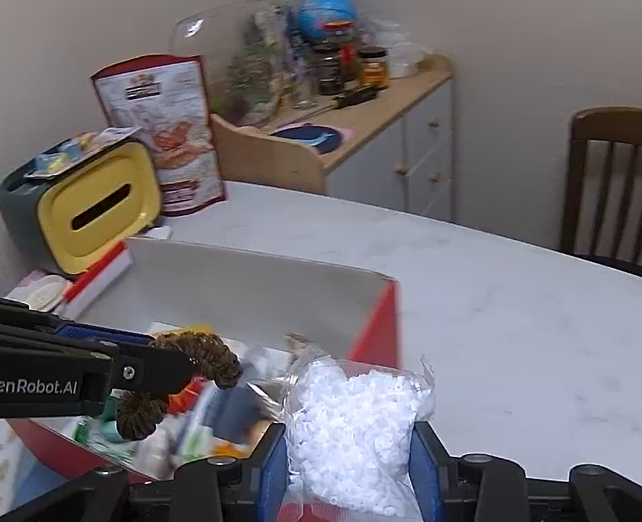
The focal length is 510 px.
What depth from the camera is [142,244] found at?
0.481 meters

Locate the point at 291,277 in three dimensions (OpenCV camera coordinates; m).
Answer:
(-0.024, 0.013, 0.428)

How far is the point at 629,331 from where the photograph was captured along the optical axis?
447 mm

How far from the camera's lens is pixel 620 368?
41.1cm

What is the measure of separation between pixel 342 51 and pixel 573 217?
1.981 ft

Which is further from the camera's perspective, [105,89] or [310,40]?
[310,40]

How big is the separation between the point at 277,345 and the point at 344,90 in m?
0.711

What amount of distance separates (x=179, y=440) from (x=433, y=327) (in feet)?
0.848

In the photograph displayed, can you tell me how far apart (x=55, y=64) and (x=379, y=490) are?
779 mm

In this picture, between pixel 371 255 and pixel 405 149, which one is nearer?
pixel 371 255

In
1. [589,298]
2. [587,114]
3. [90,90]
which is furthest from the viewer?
[587,114]

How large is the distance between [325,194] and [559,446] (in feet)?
1.632

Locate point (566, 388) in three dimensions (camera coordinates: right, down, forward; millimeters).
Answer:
(213, 107, 406)

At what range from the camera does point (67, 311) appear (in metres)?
0.421

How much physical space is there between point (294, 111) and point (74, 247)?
51.5cm

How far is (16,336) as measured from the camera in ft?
0.461

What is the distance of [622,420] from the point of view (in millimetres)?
367

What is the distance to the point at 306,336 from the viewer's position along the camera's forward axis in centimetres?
45.8

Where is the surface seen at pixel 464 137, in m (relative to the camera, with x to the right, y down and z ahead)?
(0.348, -0.309, 1.221)

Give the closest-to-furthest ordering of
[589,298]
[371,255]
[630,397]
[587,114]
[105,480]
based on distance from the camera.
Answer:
1. [105,480]
2. [630,397]
3. [589,298]
4. [371,255]
5. [587,114]

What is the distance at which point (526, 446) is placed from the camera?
366mm

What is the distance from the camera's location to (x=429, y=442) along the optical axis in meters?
0.116

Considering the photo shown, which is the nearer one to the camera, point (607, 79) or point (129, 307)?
point (129, 307)
